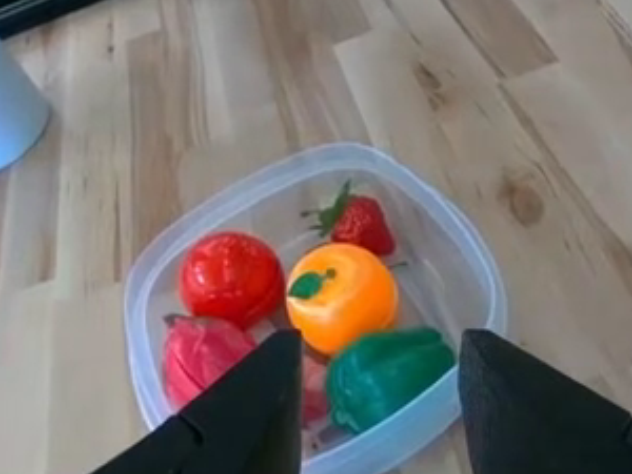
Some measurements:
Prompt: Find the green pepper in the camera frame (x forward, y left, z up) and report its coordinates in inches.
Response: [10.8, -0.9, -2.1]

